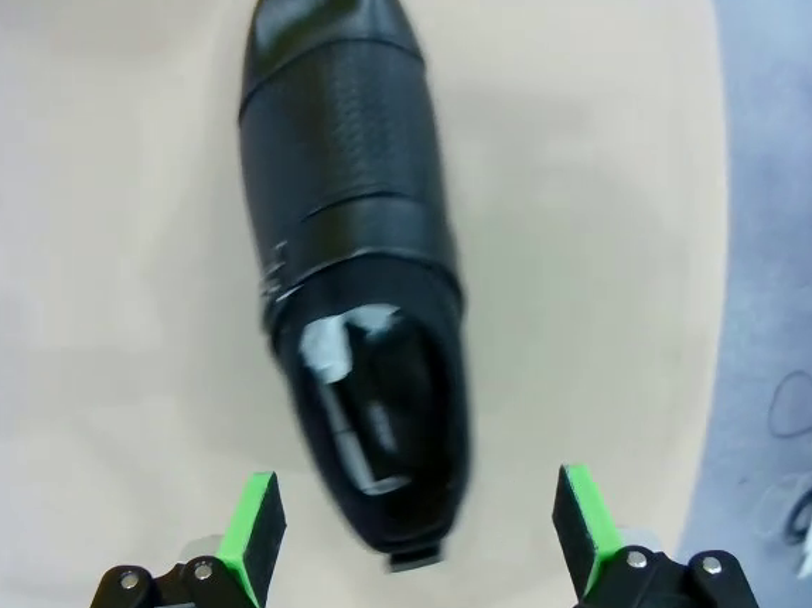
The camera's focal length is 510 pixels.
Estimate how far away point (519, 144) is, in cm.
24.1
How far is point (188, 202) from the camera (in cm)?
23.7
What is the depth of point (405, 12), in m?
0.198
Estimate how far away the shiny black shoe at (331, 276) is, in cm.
17.7
